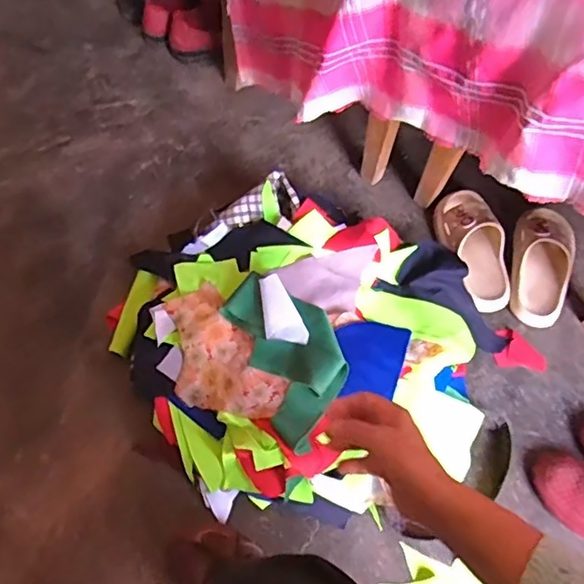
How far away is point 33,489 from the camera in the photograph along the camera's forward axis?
0.780 m

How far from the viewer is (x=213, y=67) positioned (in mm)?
1146

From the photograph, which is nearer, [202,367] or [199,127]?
[202,367]

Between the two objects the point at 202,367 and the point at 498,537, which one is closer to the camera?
the point at 498,537

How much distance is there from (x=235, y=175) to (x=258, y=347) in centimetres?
40.9

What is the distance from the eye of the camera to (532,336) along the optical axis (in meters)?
0.894

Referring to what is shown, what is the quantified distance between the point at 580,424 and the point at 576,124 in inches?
19.06

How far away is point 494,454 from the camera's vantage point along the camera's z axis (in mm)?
804

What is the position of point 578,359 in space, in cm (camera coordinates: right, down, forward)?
(45.0, 10.6, 88.8)

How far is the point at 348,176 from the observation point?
1.029 m

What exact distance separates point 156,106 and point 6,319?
1.631ft

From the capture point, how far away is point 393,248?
0.888 meters

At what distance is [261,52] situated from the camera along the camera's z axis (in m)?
0.965

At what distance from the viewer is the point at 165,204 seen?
3.314ft

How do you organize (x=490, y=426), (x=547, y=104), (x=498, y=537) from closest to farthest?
(x=498, y=537)
(x=547, y=104)
(x=490, y=426)

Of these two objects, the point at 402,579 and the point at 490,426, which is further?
the point at 490,426

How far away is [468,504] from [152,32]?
3.484 feet

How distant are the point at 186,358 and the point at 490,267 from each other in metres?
0.508

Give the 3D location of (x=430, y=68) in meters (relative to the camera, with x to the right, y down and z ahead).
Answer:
(0.158, -0.255, 0.643)

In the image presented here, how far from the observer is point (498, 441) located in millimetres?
808

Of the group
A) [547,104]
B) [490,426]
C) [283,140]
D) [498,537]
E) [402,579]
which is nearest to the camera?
[498,537]

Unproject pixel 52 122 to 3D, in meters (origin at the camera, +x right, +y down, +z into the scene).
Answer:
(-0.456, -0.322, 1.075)

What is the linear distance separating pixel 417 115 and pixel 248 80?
43.0cm
